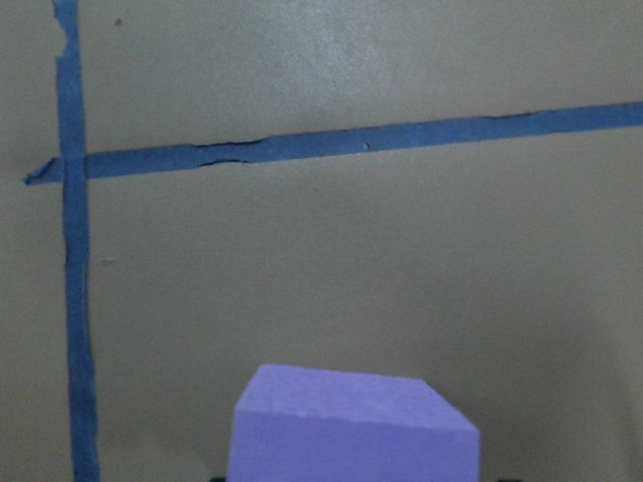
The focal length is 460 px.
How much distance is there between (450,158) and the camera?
0.183 meters

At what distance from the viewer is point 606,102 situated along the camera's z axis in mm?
187

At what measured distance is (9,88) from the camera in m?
0.181

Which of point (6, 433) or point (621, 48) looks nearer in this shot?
point (6, 433)

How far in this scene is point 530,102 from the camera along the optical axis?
186mm

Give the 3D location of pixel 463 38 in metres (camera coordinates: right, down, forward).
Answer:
(0.057, -0.082, 0.188)

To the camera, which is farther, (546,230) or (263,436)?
(546,230)

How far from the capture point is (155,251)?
17.6 cm

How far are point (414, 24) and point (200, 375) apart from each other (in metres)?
0.161

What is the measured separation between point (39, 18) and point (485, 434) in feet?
0.776

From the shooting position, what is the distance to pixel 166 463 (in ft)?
0.550

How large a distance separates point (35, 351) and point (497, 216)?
0.595ft

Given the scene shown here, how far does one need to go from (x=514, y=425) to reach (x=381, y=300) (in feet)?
0.221

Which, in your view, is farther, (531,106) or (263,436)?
(531,106)

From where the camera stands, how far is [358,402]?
5.13 inches

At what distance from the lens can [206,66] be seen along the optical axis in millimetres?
184

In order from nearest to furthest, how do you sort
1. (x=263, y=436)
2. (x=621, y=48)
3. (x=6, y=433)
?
(x=263, y=436) < (x=6, y=433) < (x=621, y=48)

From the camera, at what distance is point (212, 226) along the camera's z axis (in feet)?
0.582

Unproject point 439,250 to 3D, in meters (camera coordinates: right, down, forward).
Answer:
(0.045, 0.004, 0.179)

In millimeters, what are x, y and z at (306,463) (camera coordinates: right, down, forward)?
(-4, 53, 109)

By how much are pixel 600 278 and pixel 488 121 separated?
0.246 feet

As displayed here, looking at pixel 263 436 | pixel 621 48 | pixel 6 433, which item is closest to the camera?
pixel 263 436

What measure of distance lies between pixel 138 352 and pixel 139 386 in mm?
12
